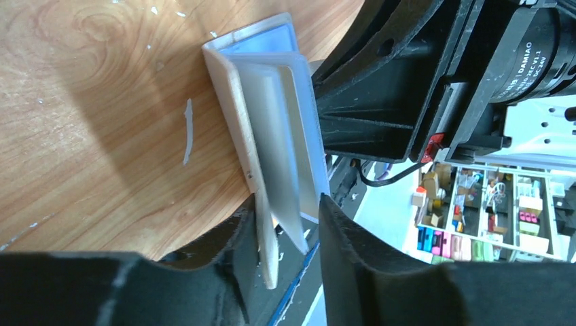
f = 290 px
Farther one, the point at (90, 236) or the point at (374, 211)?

The point at (374, 211).

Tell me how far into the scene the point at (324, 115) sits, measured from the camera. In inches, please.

~6.0 inches.

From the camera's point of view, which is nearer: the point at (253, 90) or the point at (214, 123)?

The point at (253, 90).

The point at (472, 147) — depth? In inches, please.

~13.4 inches.

